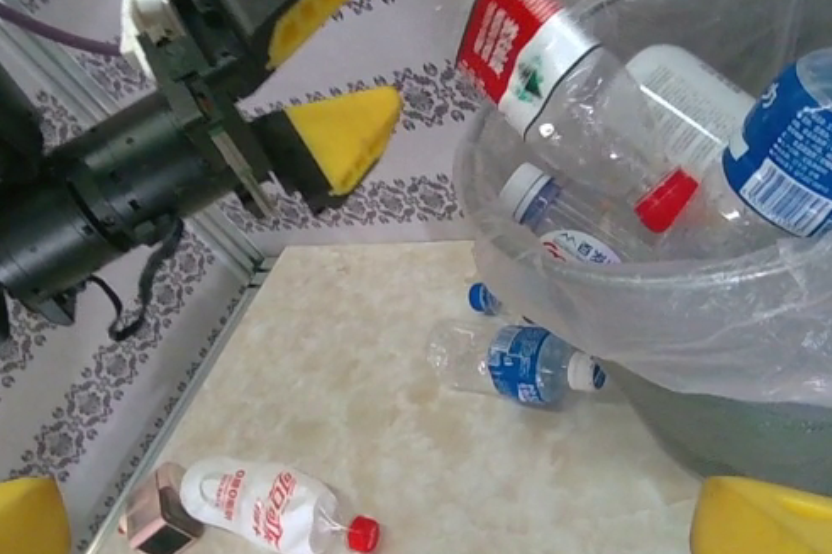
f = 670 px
To shove the red cap at (660, 209) toward the middle of the image, which side of it do you press on, left or right? Answer in JSON.
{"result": "right"}

For 'the gripper does not have the red cap at (660, 209) on its ___ side' to be inaccurate in the camera view, which word goes in the blank, left or right? Answer in JSON.
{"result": "right"}

From the wrist camera's view, which side of the red-lettered bottle at (563, 90) faces toward the gripper: left or right? Answer in JSON.
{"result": "left"}

Sorting by position in the frame with the lowest in the image listed first, which of the red-lettered bottle at (563, 90) or the red cap at (660, 209) comes first? Answer in JSON.
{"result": "the red cap"}

